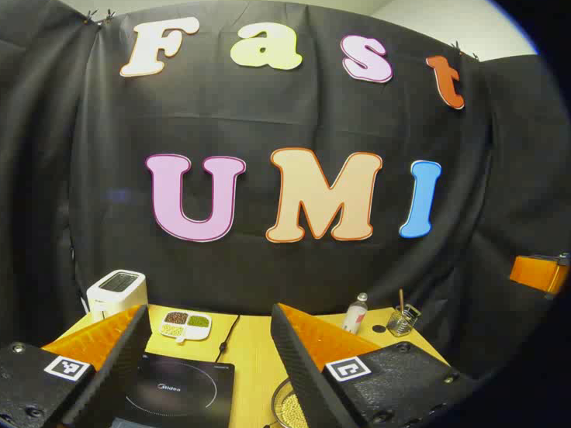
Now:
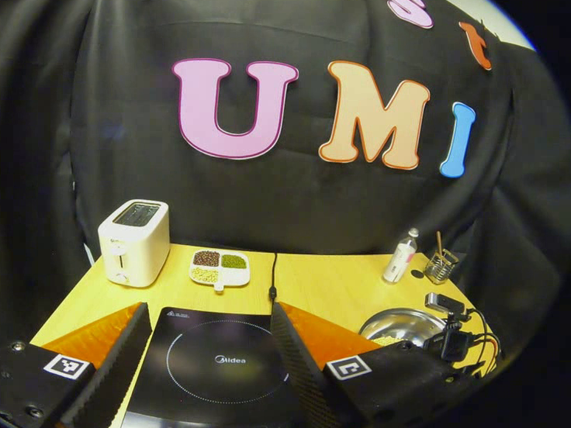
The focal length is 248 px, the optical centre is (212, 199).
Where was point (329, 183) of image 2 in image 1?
[281, 258]
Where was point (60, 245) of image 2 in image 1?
[61, 298]
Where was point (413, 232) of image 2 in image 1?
[362, 296]
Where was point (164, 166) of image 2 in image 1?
[142, 243]
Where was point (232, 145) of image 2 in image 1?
[195, 230]
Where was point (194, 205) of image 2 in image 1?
[169, 274]
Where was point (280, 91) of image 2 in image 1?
[230, 183]
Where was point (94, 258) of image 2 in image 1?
[87, 310]
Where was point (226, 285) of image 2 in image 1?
[187, 339]
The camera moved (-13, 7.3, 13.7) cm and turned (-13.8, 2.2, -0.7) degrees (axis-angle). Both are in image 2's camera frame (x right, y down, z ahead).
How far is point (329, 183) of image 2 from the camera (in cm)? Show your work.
Match in image 1: (281, 258)
Lens distortion: too large to triangulate
Estimated depth ≈ 60.2 cm
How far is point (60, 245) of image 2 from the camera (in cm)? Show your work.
Match in image 1: (61, 298)
Lens distortion: too large to triangulate
Estimated depth ≈ 68.0 cm
